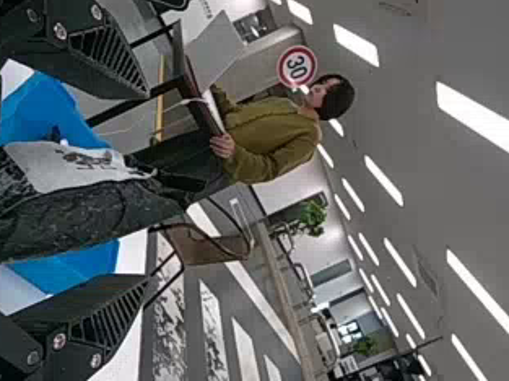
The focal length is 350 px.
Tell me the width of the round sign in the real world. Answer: Around 0.45 m, I'd say.
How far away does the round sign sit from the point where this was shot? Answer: Somewhere near 3.87 m.
